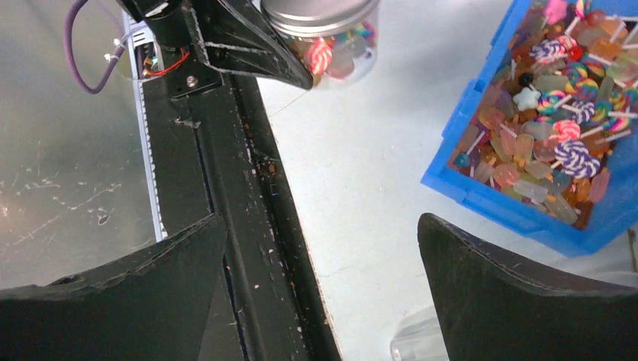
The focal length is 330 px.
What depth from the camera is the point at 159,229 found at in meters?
0.367

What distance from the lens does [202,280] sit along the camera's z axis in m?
0.122

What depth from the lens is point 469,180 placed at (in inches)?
11.79

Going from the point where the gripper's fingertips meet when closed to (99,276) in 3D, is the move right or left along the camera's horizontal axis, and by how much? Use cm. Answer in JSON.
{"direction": "left", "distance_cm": 5.5}

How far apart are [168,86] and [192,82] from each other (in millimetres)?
37

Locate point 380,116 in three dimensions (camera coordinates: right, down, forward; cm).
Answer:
(7.1, -7.8, 39.2)

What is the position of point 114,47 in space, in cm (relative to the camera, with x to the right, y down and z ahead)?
(-30.3, -19.5, 46.9)

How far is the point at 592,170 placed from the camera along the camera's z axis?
283 mm

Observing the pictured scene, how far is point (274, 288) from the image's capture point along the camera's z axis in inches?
13.20

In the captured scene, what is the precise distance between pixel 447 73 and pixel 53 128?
20.57 inches

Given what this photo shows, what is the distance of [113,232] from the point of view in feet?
1.213

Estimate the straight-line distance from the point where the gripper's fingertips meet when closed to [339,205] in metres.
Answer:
0.212

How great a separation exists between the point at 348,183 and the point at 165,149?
0.758 ft

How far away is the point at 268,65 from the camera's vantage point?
23.6 centimetres

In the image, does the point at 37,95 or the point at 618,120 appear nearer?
the point at 618,120

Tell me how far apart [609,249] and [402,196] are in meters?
0.207

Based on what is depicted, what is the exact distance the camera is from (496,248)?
0.098 metres

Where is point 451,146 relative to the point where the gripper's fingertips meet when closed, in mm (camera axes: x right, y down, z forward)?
(113, -48, 131)

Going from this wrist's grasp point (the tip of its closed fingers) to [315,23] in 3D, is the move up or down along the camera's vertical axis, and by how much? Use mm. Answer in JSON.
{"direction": "up", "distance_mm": 114}

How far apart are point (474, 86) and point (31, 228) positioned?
50.5cm

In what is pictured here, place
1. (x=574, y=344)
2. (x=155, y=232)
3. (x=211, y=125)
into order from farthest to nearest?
(x=211, y=125) → (x=155, y=232) → (x=574, y=344)

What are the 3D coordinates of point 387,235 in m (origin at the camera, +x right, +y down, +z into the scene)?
(0.070, 0.058, 0.344)

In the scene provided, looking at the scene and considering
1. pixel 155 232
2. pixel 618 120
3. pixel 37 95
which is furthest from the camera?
pixel 37 95

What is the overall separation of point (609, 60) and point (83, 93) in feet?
2.028

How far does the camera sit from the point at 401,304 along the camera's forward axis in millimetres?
321

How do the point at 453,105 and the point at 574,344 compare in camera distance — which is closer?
the point at 574,344
